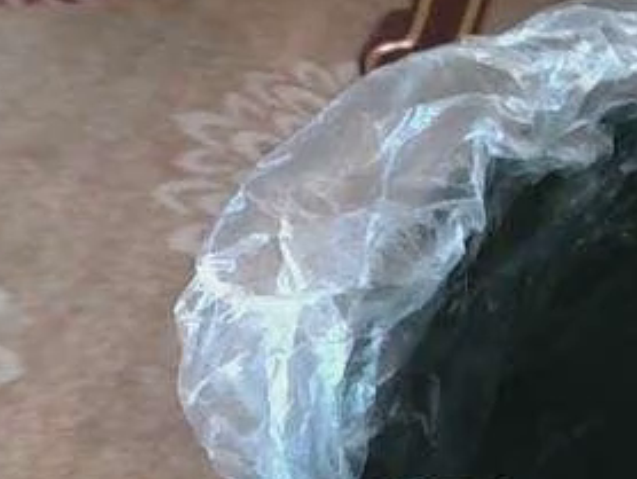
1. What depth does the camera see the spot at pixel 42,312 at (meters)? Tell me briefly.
The camera is separated from the spot at pixel 42,312 by 0.60 m.
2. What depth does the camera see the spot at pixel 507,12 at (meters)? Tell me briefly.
The camera is separated from the spot at pixel 507,12 by 1.07 m.
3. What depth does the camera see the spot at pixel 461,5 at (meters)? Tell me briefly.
The camera is separated from the spot at pixel 461,5 by 0.81 m.
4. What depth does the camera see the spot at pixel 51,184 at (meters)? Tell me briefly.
The camera is separated from the spot at pixel 51,184 by 0.69 m.
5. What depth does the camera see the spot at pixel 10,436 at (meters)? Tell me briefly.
The camera is separated from the spot at pixel 10,436 by 0.53 m.
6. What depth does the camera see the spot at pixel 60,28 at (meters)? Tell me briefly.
The camera is separated from the spot at pixel 60,28 by 0.84 m.
